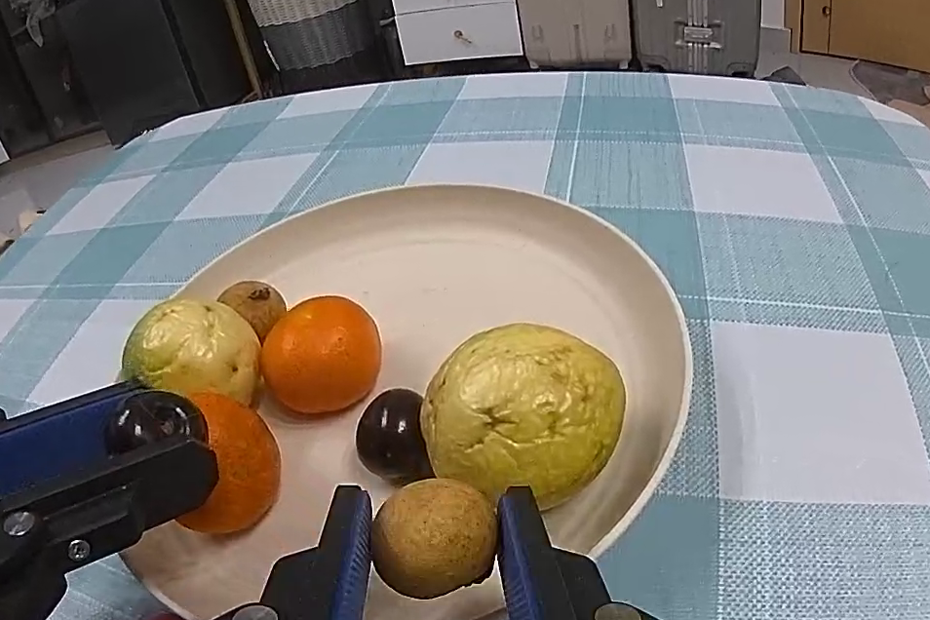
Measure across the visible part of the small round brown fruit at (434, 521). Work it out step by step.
Actual size ≈ 2.3 cm
Opposite edges: (434, 479), (434, 597)
Size in pixels = 597 - 479 = 118 px
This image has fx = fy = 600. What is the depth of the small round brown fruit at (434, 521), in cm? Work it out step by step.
Distance = focal length · actual size / size in pixels = 600 · 2.3 / 118 = 11.7 cm
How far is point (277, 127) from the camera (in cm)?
42.9
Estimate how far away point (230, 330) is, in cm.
18.2
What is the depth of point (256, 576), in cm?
15.9
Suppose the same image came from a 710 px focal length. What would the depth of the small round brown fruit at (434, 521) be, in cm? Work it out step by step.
Distance = focal length · actual size / size in pixels = 710 · 2.3 / 118 = 13.8 cm
